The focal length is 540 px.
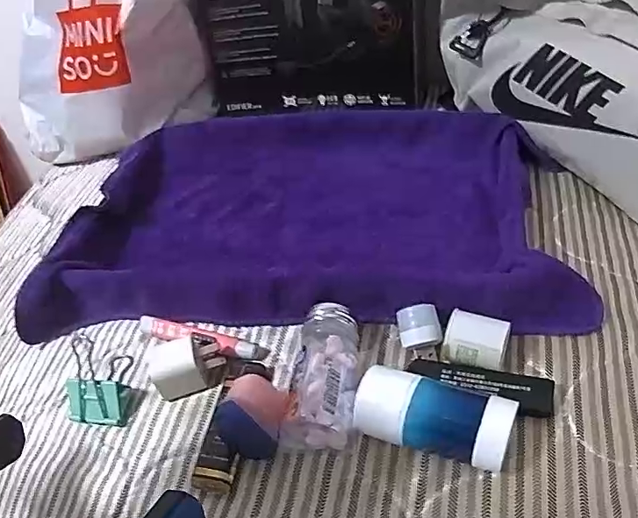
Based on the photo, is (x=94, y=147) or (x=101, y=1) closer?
(x=101, y=1)

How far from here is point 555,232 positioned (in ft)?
1.20

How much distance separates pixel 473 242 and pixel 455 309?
0.08m

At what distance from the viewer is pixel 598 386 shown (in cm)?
26.2

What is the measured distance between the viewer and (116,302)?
0.36 meters

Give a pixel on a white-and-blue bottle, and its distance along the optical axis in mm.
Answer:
[438, 417], 234 mm

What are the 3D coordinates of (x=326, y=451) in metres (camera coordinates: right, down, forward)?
(0.002, 0.099, 0.267)

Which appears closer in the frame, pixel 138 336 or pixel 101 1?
pixel 138 336

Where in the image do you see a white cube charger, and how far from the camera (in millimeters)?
(179, 367), 299 millimeters

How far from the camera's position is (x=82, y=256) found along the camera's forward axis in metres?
0.39

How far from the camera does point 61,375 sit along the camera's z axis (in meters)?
0.35

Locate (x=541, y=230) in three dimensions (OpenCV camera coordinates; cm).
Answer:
(15.9, -2.3, 36.7)

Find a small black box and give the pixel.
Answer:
(487, 385)

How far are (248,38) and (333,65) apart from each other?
9.1 cm

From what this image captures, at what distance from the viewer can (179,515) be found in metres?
0.10

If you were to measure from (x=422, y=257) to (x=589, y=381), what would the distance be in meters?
0.14

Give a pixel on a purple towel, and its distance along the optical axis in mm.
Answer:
(304, 211), 420 mm

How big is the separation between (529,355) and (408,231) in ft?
0.43

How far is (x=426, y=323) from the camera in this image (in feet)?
0.96

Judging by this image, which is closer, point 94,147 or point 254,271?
point 254,271

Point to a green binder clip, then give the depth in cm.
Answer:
[102,400], 30.8 cm

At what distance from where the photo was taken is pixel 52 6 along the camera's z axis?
47.0 cm
